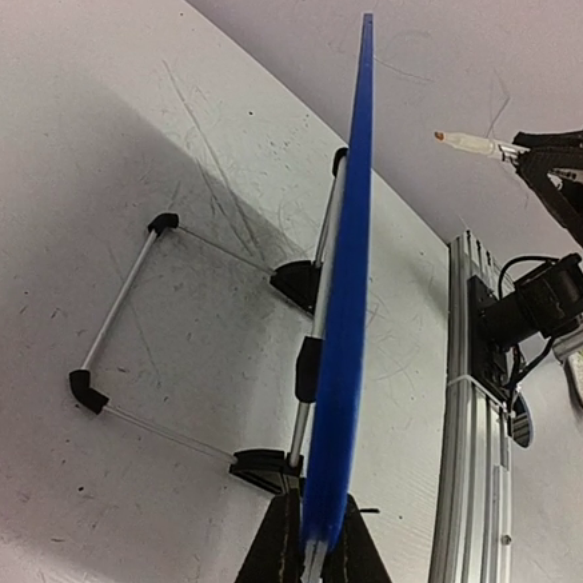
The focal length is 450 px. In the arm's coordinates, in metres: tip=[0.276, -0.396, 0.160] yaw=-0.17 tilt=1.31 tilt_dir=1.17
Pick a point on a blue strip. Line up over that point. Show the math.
Blue strip: at (342, 367)
Going straight down, the gripper lands at: (111, 556)
Gap right in the image ≈ -0.028 m (measured parallel to the ground, though from here the point appears right of the landing spot)
Gap up in the image ≈ 0.007 m
Image right, in the arm's axes = (cos(yaw), sin(yaw)) = (cos(-0.17), sin(-0.17)) = (0.986, -0.169)
Image up, in the arm's axes = (-sin(yaw), cos(yaw)) = (0.169, 0.986)
Move = gap right × image right + gap up × image up = -0.028 × (0.986, -0.169) + 0.007 × (0.169, 0.986) = (-0.026, 0.012) m
Goal = tip + move = (0.276, -0.396) + (-0.026, 0.012) = (0.250, -0.384) m
Length of the move = √((-0.026)² + 0.012²) = 0.029 m
Lined up before the move (within 0.02 m)? 0.029 ≥ 0.02, so no
